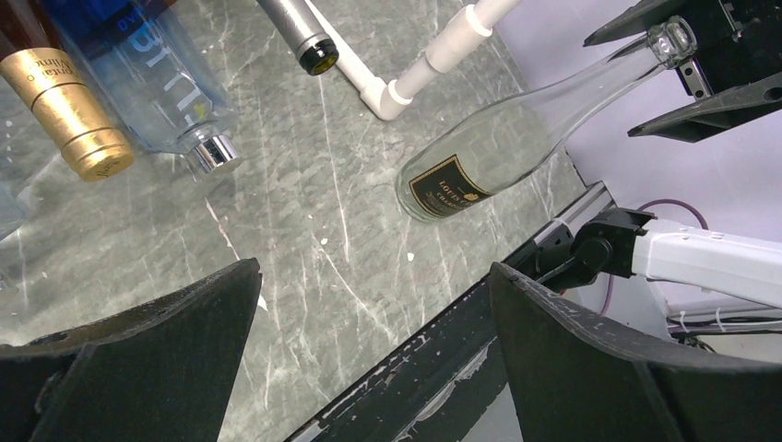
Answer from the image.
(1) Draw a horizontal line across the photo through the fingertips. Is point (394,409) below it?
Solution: Yes
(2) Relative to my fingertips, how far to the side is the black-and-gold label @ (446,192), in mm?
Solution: Right: 63 mm
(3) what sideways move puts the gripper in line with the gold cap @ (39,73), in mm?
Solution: Left: 164 mm
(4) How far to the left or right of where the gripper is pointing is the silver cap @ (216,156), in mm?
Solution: Left: 122 mm
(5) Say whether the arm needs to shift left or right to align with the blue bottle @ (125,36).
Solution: Left
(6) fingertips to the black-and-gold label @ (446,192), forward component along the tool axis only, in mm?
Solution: Around 205 mm
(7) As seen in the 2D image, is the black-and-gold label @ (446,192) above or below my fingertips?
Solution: Above
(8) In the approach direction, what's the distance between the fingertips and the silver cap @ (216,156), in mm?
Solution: Around 139 mm
